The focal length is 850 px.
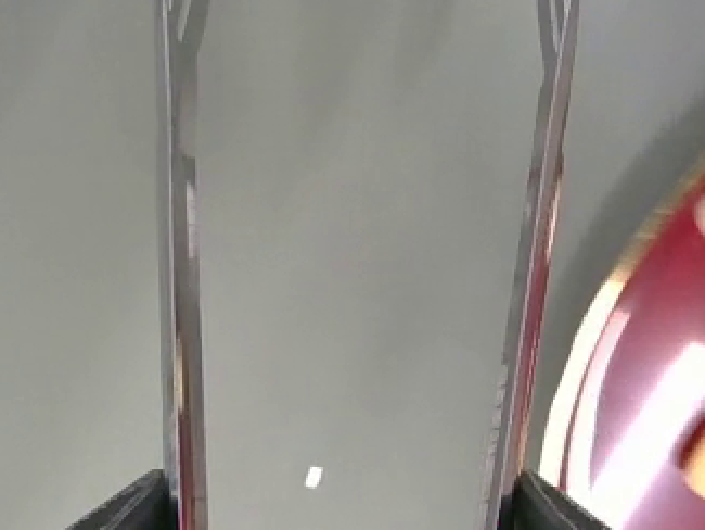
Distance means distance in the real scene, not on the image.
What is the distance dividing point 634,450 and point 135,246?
179 millimetres

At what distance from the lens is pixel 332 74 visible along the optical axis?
27.8 cm

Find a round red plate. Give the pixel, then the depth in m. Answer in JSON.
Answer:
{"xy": [623, 311], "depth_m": 0.264}

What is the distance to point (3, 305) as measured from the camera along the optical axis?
0.972 feet

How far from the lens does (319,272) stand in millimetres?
283

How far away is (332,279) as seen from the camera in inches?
11.13

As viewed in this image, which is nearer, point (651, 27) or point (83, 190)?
point (651, 27)

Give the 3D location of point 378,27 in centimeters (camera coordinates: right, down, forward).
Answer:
(0.8, -7.3, 27.6)

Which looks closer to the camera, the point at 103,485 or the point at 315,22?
the point at 315,22

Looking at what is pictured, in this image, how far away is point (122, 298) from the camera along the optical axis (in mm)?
291

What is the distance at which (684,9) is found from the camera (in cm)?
26.5

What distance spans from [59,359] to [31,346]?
0.011 m

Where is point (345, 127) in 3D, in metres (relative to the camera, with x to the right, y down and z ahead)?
(-0.002, -0.043, 0.279)

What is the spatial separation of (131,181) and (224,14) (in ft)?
0.201

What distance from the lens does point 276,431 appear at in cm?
28.9

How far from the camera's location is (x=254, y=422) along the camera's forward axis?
0.949ft

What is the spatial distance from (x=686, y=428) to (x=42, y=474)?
0.223 metres
